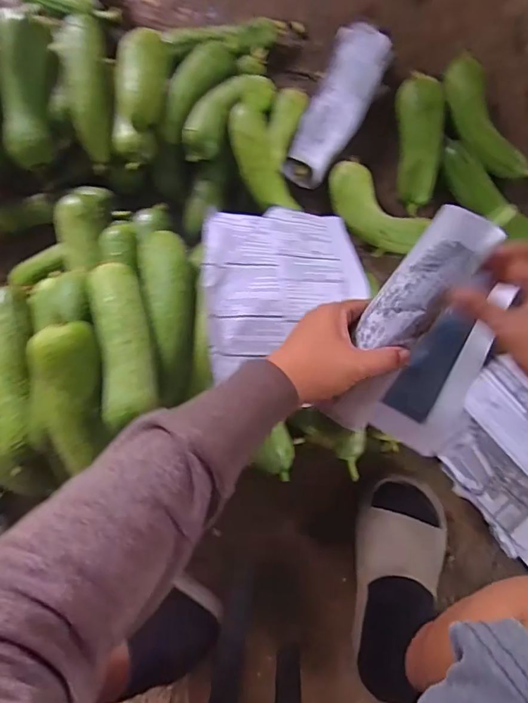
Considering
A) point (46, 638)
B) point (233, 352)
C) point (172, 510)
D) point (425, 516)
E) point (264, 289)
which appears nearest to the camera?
point (46, 638)

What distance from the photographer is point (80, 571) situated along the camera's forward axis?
0.768ft

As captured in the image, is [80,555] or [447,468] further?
[447,468]

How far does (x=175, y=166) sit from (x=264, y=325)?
10.71 inches

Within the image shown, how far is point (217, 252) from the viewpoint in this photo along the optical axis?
1.685ft

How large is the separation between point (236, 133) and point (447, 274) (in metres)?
0.360

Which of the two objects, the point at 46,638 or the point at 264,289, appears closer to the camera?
the point at 46,638

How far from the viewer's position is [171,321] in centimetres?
47.3

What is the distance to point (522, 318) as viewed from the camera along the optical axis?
317mm

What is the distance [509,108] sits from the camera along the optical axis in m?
0.639

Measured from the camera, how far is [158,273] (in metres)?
0.493

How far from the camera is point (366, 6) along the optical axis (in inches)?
25.70

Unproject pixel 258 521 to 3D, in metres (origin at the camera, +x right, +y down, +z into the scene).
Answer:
(-0.008, 0.232, 0.614)

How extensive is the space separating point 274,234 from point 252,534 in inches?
15.62

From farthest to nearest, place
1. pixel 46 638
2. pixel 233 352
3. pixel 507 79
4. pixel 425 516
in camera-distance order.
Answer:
1. pixel 507 79
2. pixel 425 516
3. pixel 233 352
4. pixel 46 638

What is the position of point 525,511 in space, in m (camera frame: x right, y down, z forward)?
(0.326, 0.200, 0.563)

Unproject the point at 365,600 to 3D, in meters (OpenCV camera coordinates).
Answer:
(0.122, 0.299, 0.541)

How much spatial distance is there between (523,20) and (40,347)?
2.619ft

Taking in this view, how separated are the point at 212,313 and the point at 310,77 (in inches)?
15.93

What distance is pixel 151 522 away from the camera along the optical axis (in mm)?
266

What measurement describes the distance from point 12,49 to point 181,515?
23.89 inches

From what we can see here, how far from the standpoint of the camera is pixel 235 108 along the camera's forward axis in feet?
1.867

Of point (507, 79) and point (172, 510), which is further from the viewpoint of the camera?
point (507, 79)
